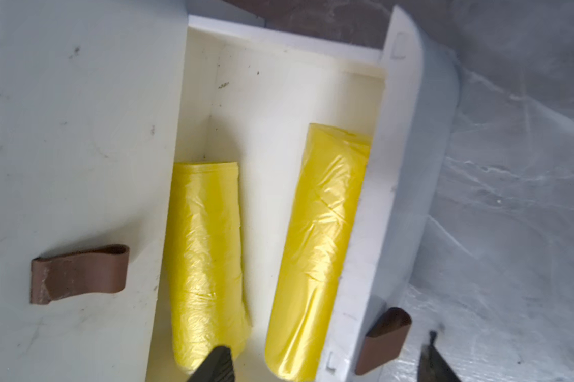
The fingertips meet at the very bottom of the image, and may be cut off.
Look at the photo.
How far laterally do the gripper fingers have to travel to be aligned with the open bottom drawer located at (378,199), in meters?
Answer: 0.019 meters to the right, roughly.
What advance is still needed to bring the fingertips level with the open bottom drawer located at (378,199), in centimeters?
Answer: The open bottom drawer located at (378,199): 4.3 centimeters.
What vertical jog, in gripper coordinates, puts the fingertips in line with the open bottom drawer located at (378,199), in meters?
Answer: It's 0.025 meters up.
